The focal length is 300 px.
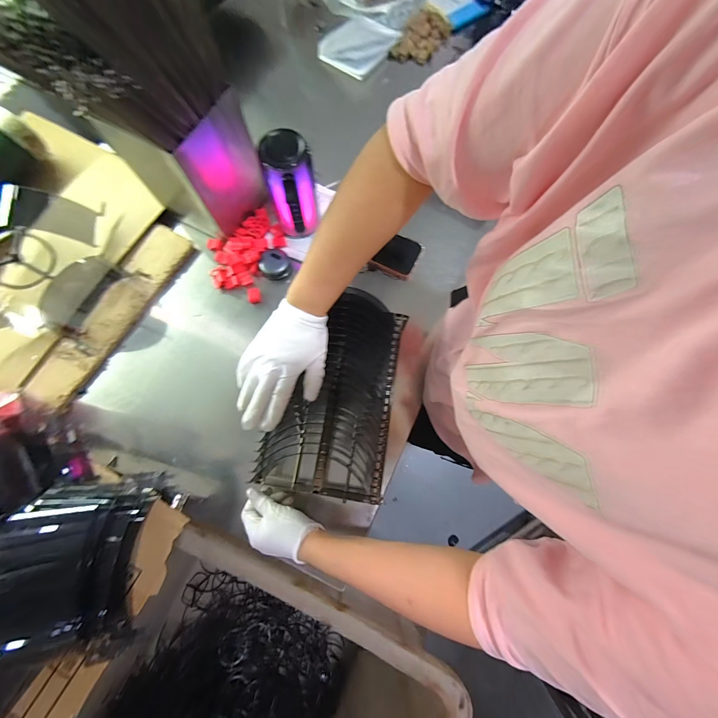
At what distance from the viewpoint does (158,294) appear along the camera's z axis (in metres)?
0.578

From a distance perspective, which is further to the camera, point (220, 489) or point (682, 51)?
point (220, 489)

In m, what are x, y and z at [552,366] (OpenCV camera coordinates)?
(0.153, 0.006, 0.240)

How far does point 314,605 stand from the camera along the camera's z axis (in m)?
0.549

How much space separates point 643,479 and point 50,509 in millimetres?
550

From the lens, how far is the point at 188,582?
1035mm

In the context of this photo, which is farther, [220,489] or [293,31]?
[293,31]

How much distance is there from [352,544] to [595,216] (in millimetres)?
420

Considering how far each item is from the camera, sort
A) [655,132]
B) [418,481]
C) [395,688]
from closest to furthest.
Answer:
[655,132]
[395,688]
[418,481]

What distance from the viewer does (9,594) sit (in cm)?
29.4

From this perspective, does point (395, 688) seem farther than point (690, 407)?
Yes

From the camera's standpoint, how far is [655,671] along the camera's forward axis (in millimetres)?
175

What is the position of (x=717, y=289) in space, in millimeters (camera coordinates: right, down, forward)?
(185, -36, 156)

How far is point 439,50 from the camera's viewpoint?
0.750m

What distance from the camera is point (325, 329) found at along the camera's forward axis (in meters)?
0.416

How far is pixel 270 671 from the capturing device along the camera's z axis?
0.933 meters

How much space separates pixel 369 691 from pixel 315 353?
104.1cm

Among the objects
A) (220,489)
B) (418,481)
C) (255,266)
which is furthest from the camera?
(418,481)

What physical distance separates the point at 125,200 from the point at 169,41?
0.347 metres

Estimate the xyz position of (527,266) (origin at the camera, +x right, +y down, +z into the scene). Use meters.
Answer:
(0.133, -0.073, 0.239)

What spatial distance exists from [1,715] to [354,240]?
64.2cm

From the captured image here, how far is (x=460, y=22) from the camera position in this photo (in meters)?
0.771

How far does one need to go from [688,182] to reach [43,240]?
783 mm
